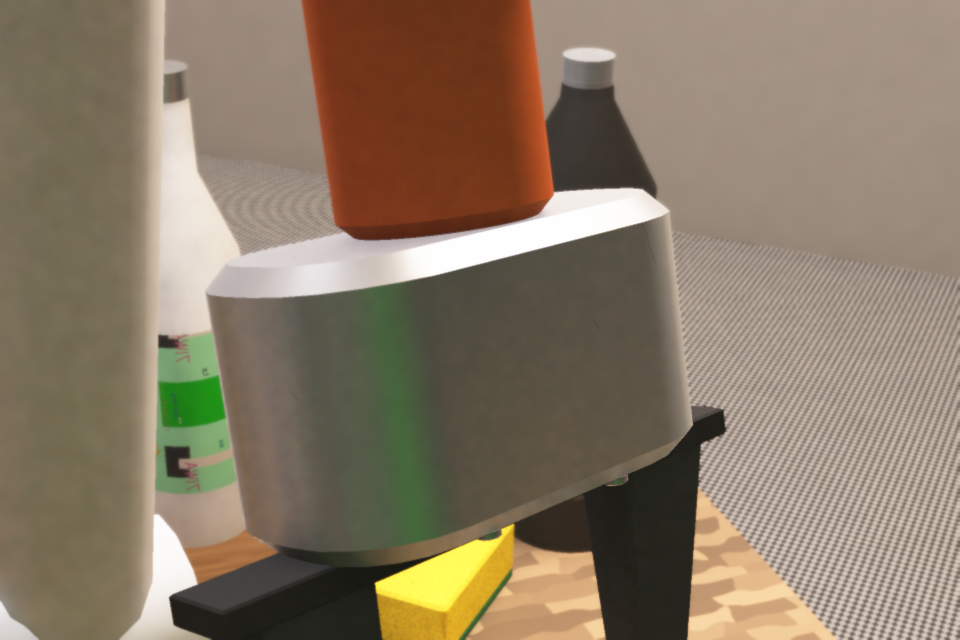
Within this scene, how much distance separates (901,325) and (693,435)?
2661mm

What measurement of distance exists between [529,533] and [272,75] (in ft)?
9.105

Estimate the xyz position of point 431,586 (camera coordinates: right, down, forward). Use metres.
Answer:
(-0.027, 0.150, 0.819)

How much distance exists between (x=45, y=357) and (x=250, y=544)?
18.81 inches

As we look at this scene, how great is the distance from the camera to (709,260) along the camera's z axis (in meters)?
3.138

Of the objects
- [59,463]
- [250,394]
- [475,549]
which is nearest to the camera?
[250,394]

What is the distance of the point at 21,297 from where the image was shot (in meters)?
0.452

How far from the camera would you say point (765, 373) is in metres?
2.659

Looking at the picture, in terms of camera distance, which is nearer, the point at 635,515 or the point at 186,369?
the point at 635,515

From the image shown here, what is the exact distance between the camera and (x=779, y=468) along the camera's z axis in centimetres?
235.5

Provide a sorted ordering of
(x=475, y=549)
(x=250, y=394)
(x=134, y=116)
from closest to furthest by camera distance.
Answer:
(x=250, y=394) < (x=134, y=116) < (x=475, y=549)

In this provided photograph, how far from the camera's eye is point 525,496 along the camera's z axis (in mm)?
253

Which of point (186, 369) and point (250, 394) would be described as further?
point (186, 369)

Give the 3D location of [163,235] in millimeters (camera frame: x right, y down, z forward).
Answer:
(-183, -49, 840)

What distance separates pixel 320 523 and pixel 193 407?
65.5cm

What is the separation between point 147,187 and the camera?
45.0cm

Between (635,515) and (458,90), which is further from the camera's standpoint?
(635,515)

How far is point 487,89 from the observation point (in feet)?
0.823

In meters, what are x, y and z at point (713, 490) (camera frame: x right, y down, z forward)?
(0.368, 0.269, 2.291)

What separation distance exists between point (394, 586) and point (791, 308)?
7.259 feet

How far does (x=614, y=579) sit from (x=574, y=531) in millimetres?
614

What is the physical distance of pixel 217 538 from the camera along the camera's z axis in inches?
36.37

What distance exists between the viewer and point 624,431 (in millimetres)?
270
